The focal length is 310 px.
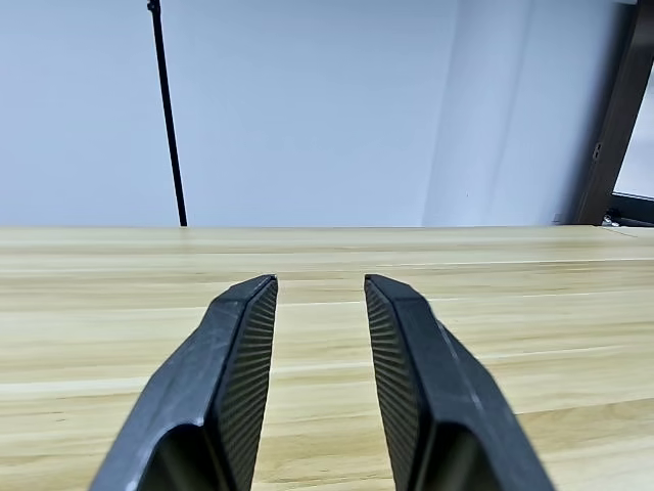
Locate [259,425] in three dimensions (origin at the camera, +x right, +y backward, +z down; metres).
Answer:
(-0.016, -0.074, 0.039)

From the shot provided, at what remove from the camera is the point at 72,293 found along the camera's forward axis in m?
0.424

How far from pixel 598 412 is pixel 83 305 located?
1.828 feet

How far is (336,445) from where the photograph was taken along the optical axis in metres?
0.223

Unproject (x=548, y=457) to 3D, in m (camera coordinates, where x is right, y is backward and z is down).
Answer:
(0.156, -0.216, 0.136)

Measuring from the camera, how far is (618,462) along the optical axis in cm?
21.1

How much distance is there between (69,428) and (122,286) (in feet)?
0.845

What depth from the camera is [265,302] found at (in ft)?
0.280

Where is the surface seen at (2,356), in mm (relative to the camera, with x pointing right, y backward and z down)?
(-315, -296, 90)

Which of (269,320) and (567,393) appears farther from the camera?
(567,393)

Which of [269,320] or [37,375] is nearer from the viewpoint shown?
[269,320]

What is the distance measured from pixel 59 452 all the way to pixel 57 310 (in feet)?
0.777

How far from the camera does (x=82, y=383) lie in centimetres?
27.1

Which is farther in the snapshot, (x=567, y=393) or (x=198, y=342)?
(x=567, y=393)

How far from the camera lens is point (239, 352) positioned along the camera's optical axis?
0.063m

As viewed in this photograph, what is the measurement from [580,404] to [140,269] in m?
0.587

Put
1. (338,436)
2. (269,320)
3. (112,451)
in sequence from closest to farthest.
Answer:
(112,451)
(269,320)
(338,436)

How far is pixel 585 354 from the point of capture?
0.327 metres

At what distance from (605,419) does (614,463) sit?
0.147 ft

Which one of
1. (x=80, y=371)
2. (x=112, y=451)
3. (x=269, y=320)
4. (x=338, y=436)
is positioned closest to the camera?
(x=112, y=451)

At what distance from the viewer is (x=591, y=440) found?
229 millimetres

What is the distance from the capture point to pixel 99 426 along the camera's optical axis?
0.759 feet

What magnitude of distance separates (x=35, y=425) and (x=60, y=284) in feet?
0.946
